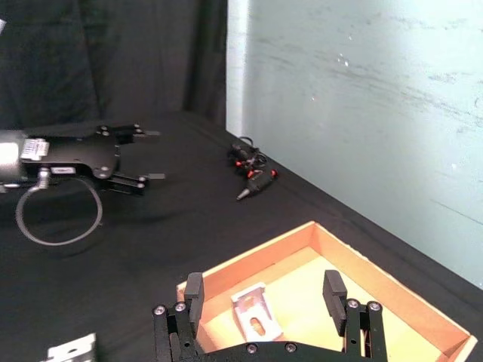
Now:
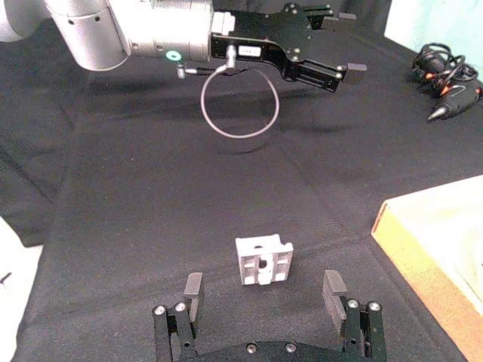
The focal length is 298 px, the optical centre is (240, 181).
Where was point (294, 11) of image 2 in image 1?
[105, 133]
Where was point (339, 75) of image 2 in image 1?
[141, 185]
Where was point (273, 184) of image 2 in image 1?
[99, 282]
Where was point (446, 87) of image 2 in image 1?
[251, 171]
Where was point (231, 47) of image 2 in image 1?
[43, 169]
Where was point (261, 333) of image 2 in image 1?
out of view
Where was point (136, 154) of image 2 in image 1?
out of view
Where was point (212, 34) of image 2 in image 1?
[22, 160]
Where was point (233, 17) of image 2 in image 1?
[45, 143]
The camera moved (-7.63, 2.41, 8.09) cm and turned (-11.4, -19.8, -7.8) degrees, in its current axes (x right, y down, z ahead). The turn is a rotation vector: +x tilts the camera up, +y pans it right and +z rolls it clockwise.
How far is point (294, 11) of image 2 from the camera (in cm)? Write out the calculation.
Match in image 1: (105, 133)
Lens distortion: small
Without the rotation = (105, 133) rotated by (11.4, 19.8, 7.8) degrees = (223, 65)
Disparity in x = 223 − 294 = -71 px
Pixels from centre = 223 − 240 = -17 px
Depth = (focal length × move right − pixels from centre × move ahead) ÷ disparity = (298 × (-7.63) − (-17) × 8.09) ÷ (-71) = (-2273.74 − (-137.53)) ÷ (-71) = -2136.21 ÷ (-71) = 30.1 cm
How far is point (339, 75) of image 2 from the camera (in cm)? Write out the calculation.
Match in image 1: (141, 185)
Lens distortion: small
Without the rotation = (141, 185) rotated by (11.4, 19.8, 7.8) degrees = (251, 120)
Disparity in x = 251 − 339 = -88 px
Pixels from centre = 251 − 240 = 11 px
Depth = (focal length × move right − pixels from centre × move ahead) ÷ disparity = (298 × (-7.63) − 11 × 8.09) ÷ (-88) = (-2273.74 − 88.99) ÷ (-88) = -2362.73 ÷ (-88) = 26.8 cm
